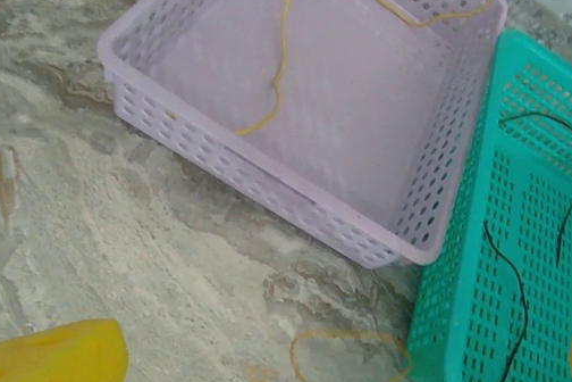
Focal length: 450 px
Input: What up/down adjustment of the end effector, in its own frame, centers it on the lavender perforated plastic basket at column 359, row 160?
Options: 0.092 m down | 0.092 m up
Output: 0.092 m down
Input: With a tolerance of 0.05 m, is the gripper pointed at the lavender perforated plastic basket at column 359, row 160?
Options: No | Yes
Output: No
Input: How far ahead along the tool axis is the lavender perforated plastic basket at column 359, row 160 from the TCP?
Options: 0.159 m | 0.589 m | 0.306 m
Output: 0.306 m
